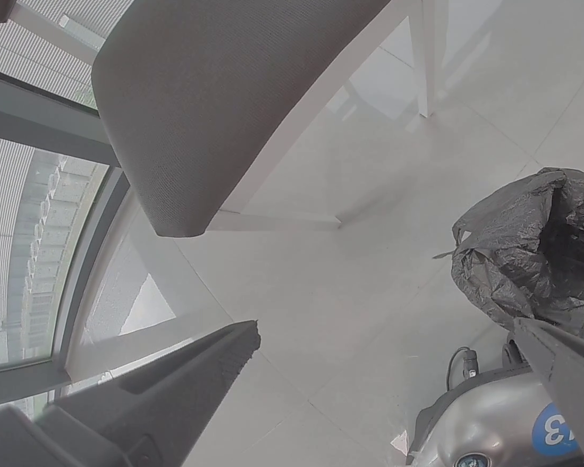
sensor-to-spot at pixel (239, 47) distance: 18.9 centimeters
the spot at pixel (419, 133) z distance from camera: 53.0 centimeters
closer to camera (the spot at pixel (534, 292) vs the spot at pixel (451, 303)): the spot at pixel (534, 292)
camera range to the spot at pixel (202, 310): 81.2 centimeters
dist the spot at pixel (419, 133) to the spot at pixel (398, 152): 6.4 centimeters
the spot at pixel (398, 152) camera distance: 55.3 centimeters
